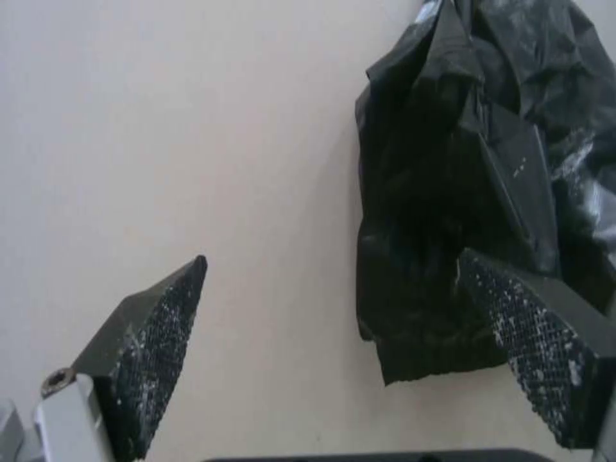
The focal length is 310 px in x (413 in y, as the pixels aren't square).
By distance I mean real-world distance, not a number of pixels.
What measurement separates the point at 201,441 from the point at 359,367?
238mm

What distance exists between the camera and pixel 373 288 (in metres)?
0.37

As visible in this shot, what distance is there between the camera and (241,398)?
0.44m

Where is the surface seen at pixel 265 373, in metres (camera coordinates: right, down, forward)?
(-0.057, 0.143, 0.432)

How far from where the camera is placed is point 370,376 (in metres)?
0.45

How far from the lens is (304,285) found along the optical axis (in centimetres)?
41.5

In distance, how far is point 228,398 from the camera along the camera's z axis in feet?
1.44

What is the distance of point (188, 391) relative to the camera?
0.44 meters

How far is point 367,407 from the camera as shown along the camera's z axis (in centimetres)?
45.6

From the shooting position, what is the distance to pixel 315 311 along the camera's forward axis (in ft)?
1.38

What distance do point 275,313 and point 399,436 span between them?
0.24 m

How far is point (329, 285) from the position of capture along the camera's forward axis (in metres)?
0.41

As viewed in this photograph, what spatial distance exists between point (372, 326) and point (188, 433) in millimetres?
285

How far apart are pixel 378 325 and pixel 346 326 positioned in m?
0.06

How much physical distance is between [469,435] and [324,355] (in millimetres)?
253

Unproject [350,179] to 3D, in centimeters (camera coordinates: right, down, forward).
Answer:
(5.6, -5.5, 40.8)

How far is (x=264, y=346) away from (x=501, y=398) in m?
0.36

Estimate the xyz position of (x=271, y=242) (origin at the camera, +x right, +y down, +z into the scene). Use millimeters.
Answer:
(-47, 7, 416)
